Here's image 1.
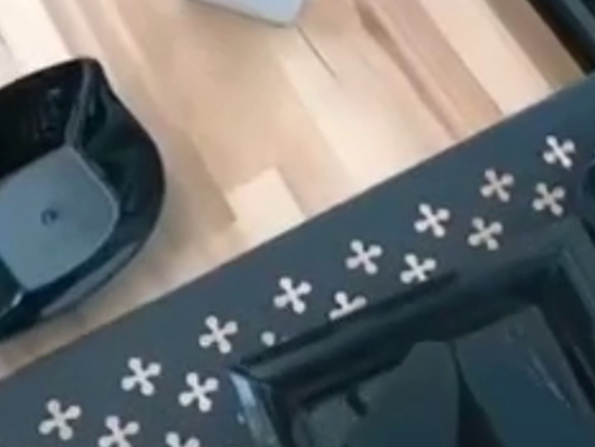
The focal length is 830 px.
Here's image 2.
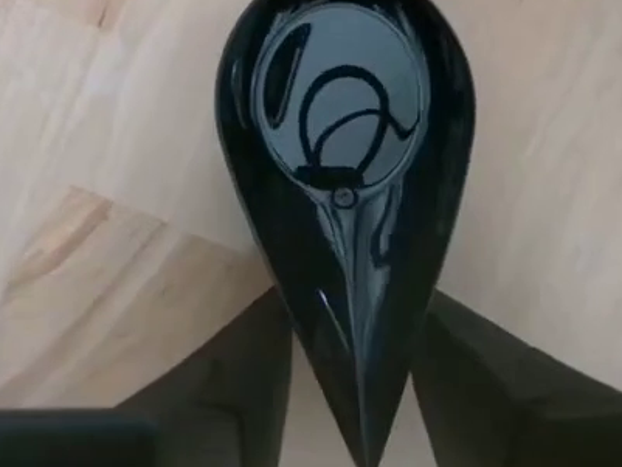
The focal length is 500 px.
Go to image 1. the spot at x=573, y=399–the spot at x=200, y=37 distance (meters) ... 0.240
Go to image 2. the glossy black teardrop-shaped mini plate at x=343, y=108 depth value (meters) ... 0.075
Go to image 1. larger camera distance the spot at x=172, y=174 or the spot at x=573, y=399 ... spot at x=172, y=174
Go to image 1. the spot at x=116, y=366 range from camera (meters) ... 0.154
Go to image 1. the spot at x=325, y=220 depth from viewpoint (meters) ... 0.167
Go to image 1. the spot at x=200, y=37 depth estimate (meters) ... 0.346
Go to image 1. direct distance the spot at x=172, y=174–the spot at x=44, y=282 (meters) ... 0.064
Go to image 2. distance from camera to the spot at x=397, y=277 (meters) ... 0.077
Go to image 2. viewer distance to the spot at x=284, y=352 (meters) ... 0.084
